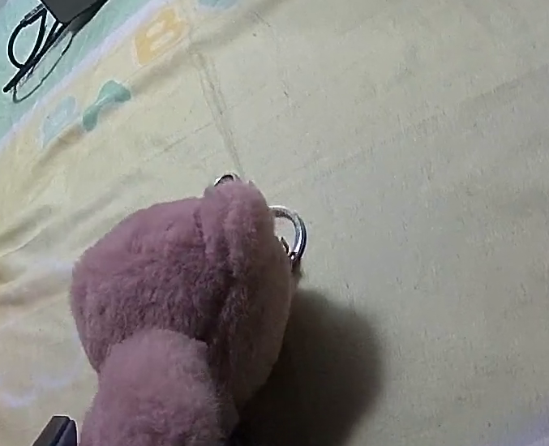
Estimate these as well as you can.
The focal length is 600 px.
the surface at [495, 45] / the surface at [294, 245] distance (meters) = 0.101
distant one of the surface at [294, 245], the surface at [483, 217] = surface at [294, 245]
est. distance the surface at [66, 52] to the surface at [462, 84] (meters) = 0.315
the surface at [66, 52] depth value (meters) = 0.415
